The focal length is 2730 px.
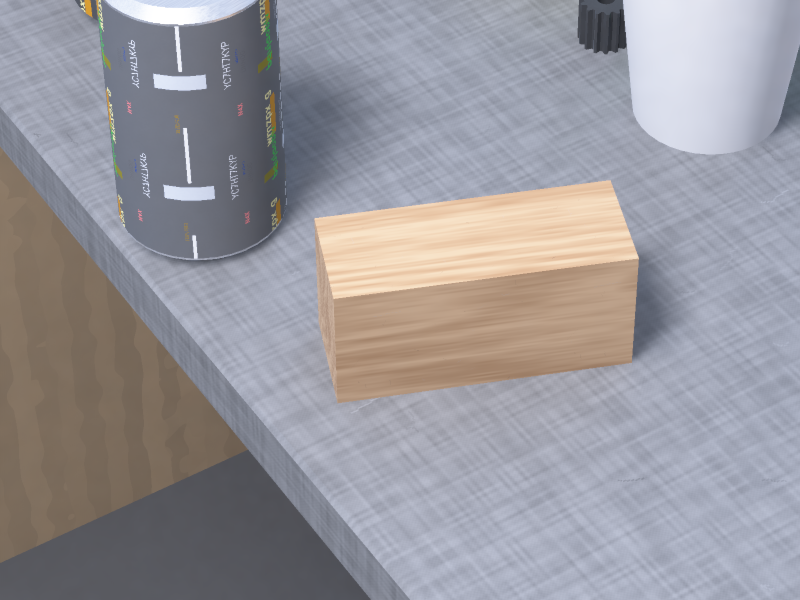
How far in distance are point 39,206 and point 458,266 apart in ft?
3.313

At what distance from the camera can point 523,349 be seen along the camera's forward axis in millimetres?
995

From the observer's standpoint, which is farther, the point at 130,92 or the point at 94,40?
the point at 94,40

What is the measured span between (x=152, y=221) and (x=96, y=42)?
0.142m

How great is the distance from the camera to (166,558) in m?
2.149

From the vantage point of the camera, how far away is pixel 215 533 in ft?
7.111

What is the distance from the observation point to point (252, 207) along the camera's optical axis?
1039mm

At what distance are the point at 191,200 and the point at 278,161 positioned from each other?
3.9 centimetres

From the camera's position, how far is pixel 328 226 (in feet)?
3.241

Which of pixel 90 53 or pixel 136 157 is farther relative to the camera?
pixel 90 53

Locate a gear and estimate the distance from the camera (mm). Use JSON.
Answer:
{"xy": [601, 25], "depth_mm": 1135}

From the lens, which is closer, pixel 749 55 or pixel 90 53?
pixel 749 55

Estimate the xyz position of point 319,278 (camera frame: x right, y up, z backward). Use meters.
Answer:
(-0.030, 0.008, -1.002)

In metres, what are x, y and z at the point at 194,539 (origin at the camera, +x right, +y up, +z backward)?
(-0.163, -0.190, -2.163)

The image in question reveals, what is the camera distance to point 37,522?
2143 millimetres

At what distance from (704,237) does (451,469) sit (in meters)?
0.157

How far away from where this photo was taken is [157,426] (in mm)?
2154

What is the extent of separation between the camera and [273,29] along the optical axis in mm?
1001
